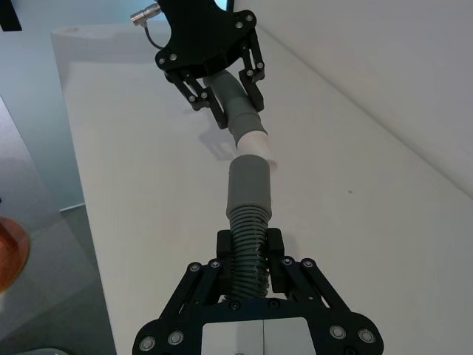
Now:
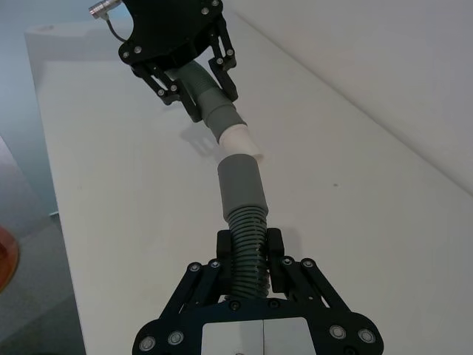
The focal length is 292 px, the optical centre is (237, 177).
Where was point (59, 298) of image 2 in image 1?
[66, 293]
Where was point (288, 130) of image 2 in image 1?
[303, 137]
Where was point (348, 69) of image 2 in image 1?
[363, 80]
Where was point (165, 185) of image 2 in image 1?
[186, 185]
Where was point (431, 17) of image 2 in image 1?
[448, 32]
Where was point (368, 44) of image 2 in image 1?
[384, 55]
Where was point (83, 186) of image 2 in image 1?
[108, 182]
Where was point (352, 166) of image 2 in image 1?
[365, 174]
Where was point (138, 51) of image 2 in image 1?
[173, 58]
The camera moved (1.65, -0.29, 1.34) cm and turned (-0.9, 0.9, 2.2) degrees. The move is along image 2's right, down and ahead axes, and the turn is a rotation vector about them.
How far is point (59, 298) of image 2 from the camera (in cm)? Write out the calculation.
In image 1: (66, 293)
Lens distortion: small
Without the rotation = (66, 293) rotated by (0.9, -0.9, -2.2) degrees = (65, 295)
Shift in x = 65 − 59 = 6 px, too small to triangulate
Depth ≈ 100.6 cm
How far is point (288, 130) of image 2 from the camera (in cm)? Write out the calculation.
In image 1: (303, 137)
Lens distortion: small
Without the rotation = (303, 137) rotated by (0.9, -0.9, -2.2) degrees = (297, 130)
Shift in x = 297 − 288 = 9 px, too small to triangulate
Depth ≈ 44.7 cm
